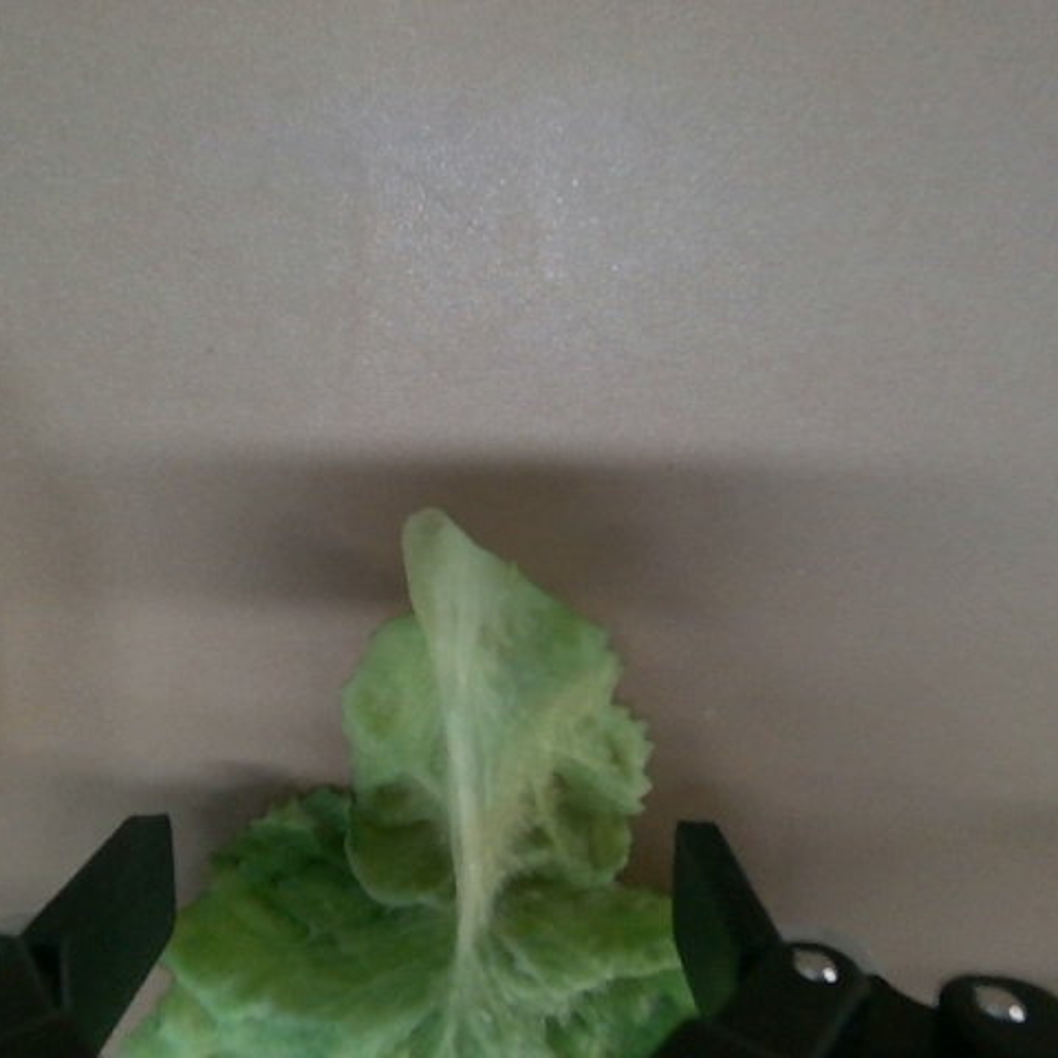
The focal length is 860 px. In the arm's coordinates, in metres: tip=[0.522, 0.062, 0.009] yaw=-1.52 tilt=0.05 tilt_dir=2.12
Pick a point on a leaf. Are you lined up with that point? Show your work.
Leaf: pixel (483, 838)
Spot straight below the gripper: (433, 834)
Gap right in the image ≈ 0.010 m
Gap up in the image ≈ 0.002 m
Image right, in the arm's axes = (cos(yaw), sin(yaw)) = (cos(-1.52), sin(-1.52)) = (0.051, -0.999)
Image up, in the arm's axes = (-sin(yaw), cos(yaw)) = (0.999, 0.051)
Move = gap right × image right + gap up × image up = 0.010 × (0.051, -0.999) + 0.002 × (0.999, 0.051) = (0.003, -0.010) m
Goal = tip + move = (0.522, 0.062) + (0.003, -0.010) = (0.525, 0.052) m
Length of the move = √(0.003² + (-0.010)²) = 0.010 m
Lined up (within 0.02 m)? 0.010 < 0.02, so yes
